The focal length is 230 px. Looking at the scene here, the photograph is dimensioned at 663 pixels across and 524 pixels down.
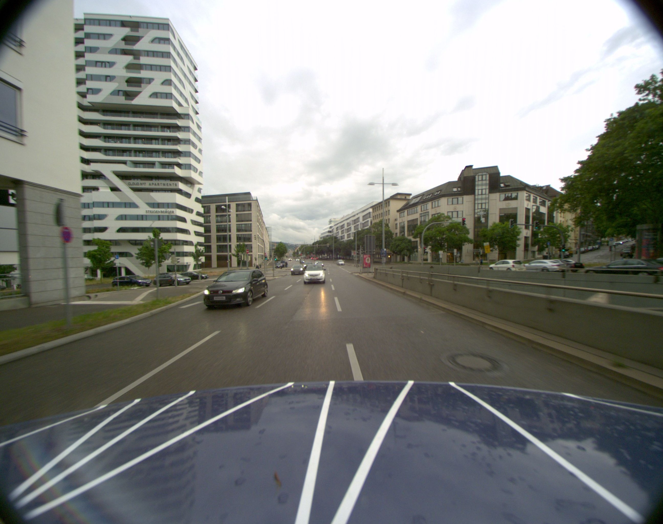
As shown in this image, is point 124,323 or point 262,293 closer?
point 124,323

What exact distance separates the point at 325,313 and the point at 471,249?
6341 centimetres

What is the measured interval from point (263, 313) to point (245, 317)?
0.67m

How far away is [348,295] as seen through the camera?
11.8 meters

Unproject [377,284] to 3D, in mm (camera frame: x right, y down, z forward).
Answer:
(3057, 1395, 16002)

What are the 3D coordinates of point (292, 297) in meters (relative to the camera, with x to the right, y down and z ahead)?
(-2.02, 1.66, 11.62)

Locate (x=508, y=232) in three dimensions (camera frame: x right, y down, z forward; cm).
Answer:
(3752, -679, 4973)

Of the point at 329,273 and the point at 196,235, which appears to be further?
the point at 196,235

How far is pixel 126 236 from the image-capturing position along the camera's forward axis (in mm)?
57322

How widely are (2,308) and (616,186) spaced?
40.0 metres

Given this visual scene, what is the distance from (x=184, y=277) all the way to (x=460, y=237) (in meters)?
51.2

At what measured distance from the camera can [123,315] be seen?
7774mm

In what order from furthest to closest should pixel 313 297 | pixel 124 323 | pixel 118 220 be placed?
pixel 118 220 → pixel 313 297 → pixel 124 323

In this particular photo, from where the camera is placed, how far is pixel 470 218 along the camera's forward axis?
60.1 m

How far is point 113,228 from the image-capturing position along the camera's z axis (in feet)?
187

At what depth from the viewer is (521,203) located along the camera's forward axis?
5613 cm

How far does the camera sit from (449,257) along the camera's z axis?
6318 cm

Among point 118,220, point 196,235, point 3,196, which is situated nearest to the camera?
point 3,196

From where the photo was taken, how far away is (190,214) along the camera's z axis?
6430 cm

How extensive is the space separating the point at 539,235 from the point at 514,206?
1200 cm

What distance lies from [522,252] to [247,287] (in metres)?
68.5

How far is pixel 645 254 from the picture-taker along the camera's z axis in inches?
890
